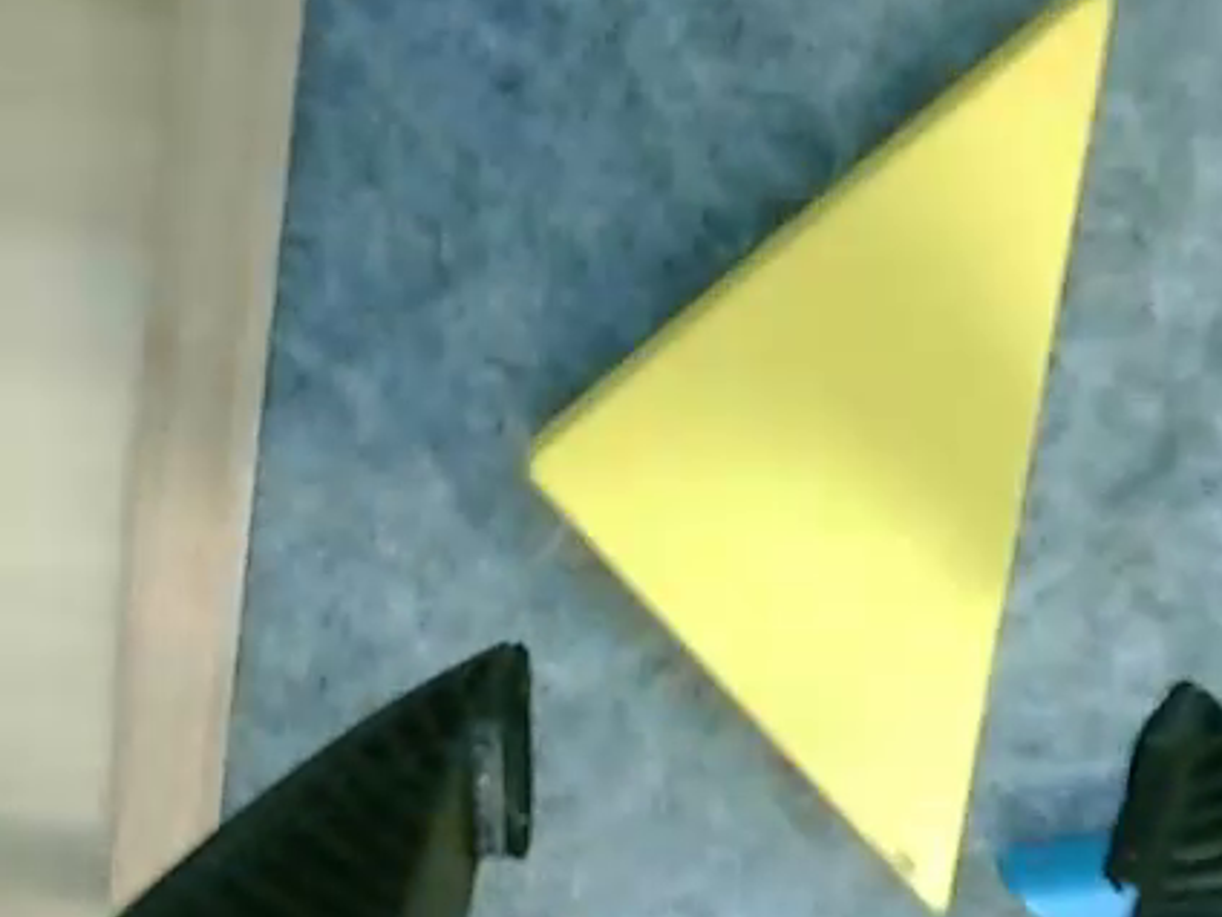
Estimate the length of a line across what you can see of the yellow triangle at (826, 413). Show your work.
Physical span ≈ 4.2 cm
Opposite edges: (611, 374), (1034, 452)
Span in the image = √((1034 − 611)² + (452 − 374)²) = 430 px
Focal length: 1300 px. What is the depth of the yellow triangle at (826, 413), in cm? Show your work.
Depth = focal length × physical span / span in the image = 1300 × 4.2 / 430 = 12.7 cm
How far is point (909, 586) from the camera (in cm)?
13.1
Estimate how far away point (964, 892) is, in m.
0.15
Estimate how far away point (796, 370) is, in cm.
12.3
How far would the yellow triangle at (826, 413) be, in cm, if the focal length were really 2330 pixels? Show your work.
Depth = focal length × physical span / span in the image = 2330 × 4.2 / 430 = 22.8 cm
